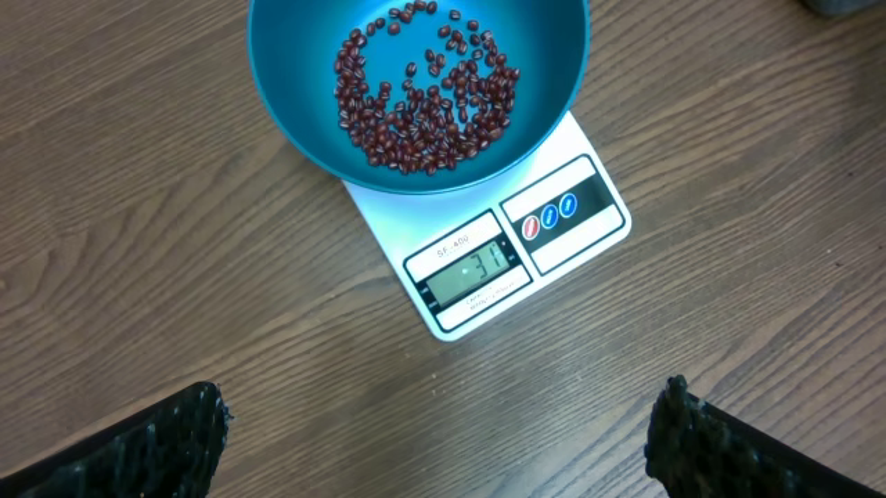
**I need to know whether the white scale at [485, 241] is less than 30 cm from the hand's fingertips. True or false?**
True.

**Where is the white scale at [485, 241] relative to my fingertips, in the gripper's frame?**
Right by 2.6 cm / down by 5.1 cm / forward by 19.3 cm.

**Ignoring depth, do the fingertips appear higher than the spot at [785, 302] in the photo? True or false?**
False.

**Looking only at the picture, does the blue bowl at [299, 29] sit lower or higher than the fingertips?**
Higher.

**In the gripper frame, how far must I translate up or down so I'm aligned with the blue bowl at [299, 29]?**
Up by 7.3 cm.

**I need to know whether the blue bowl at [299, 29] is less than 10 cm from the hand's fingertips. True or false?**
False.

